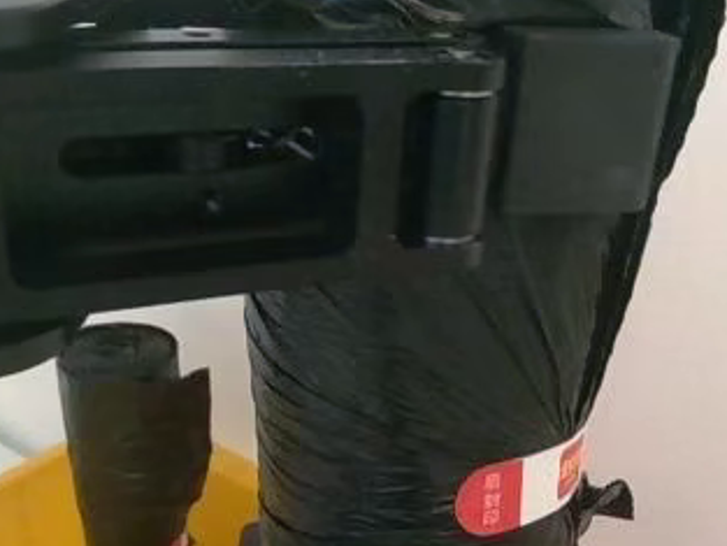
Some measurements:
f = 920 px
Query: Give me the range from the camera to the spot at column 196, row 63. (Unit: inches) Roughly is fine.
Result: It's 3 in away.
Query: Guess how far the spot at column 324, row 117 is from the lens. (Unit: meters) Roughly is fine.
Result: The depth is 0.09 m.
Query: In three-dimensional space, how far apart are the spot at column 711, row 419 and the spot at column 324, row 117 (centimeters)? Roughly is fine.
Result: Straight line: 24 cm.
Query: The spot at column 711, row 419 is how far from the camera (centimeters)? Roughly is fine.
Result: 29 cm.
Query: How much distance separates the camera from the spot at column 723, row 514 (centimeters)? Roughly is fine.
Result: Estimated at 29 cm.
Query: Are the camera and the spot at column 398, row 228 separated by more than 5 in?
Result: nope
